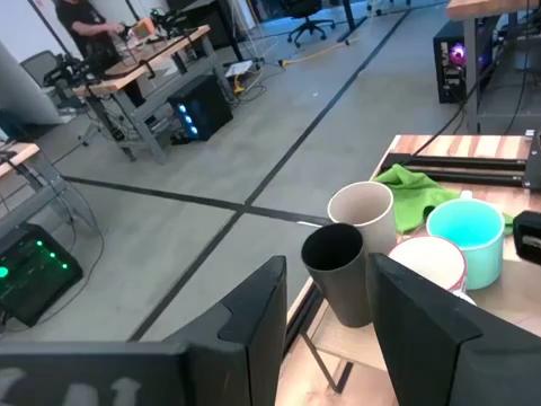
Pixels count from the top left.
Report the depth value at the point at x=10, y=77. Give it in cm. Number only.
507.6
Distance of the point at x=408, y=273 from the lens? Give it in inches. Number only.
3.4
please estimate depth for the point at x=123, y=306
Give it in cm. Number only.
221.9
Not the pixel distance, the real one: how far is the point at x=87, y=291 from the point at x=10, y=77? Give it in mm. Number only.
4143
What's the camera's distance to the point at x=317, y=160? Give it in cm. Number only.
270.9
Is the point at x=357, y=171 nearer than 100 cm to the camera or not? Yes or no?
No
